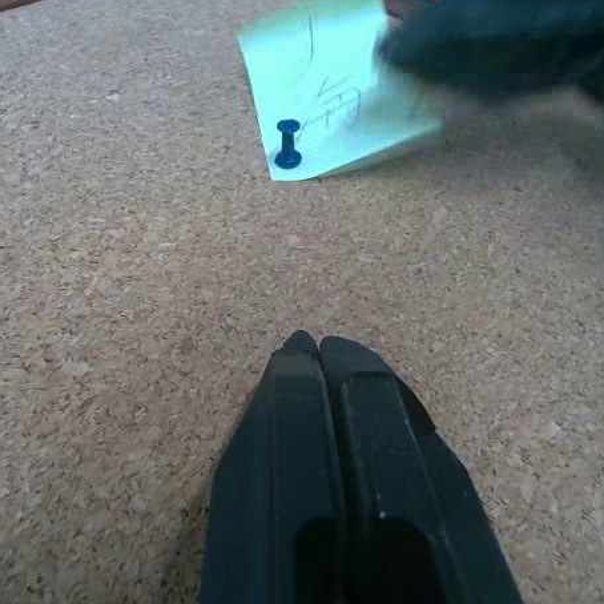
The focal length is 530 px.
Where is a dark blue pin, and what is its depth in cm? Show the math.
Location: (289, 157)
Edge pixels: (288, 120), (288, 168)
Size in pixels = 168 − 120 = 48 px
True size ≈ 1.4 cm
Depth = focal length × true size / size in pixels = 530 × 1.4 / 48 = 15.5 cm
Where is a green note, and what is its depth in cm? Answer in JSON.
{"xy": [318, 75], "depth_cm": 18.9}
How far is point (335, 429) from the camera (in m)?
0.072
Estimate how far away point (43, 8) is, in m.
0.213
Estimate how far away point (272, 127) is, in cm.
17.1
